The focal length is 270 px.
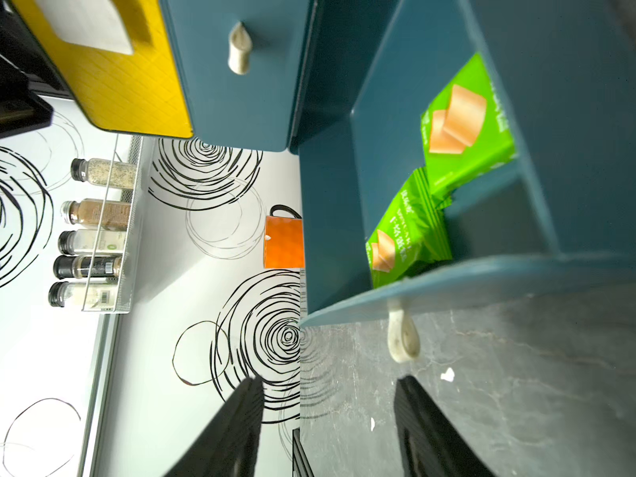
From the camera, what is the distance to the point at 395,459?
186 millimetres

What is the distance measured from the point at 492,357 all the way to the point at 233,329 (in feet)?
1.947

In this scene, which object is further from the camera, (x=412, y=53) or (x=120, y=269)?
(x=120, y=269)

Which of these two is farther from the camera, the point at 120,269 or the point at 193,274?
the point at 193,274

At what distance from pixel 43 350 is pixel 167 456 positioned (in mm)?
306

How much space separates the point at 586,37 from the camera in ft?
0.217

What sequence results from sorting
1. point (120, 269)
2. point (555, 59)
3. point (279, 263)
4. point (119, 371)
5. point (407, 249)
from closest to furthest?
1. point (555, 59)
2. point (407, 249)
3. point (279, 263)
4. point (120, 269)
5. point (119, 371)

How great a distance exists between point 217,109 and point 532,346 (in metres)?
0.223

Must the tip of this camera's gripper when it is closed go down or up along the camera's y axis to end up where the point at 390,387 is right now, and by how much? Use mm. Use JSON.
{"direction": "down", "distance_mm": 54}

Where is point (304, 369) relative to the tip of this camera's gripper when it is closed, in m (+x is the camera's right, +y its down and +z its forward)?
(-0.029, 0.182, 0.414)

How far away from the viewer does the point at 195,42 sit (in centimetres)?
15.4

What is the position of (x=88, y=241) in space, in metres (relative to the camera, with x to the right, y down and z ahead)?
(-0.423, 0.004, 0.511)

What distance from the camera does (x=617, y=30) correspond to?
72 millimetres

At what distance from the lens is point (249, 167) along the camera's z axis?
725 mm

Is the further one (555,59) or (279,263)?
(279,263)

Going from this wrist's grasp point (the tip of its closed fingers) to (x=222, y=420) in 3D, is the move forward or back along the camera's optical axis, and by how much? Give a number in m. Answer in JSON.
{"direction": "back", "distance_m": 0.022}

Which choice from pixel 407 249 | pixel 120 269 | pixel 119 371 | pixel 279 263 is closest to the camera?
pixel 407 249

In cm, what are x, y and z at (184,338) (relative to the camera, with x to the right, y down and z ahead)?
(-29.0, 20.4, 59.7)

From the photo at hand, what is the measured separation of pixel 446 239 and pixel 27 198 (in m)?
0.835

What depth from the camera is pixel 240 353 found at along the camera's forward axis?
0.612 meters

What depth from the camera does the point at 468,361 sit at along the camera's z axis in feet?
0.414

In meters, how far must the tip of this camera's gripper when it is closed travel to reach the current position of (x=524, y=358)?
0.076

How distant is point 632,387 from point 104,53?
0.886ft

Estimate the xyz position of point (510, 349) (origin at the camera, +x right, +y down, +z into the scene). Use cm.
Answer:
(7.8, 4.2, 10.5)

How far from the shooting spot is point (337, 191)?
0.796 ft

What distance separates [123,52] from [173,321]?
56.0 centimetres

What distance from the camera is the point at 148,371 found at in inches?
22.37
